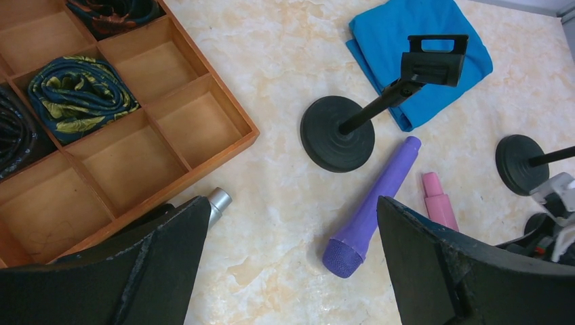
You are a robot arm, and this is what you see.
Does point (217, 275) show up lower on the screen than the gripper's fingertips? yes
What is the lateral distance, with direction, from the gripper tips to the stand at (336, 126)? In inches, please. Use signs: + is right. +2.4
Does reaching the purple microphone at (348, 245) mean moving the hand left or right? right
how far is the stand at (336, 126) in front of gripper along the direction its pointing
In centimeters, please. 21.8
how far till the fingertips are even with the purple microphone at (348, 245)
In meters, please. 0.066
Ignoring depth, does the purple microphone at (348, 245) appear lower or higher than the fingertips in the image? lower
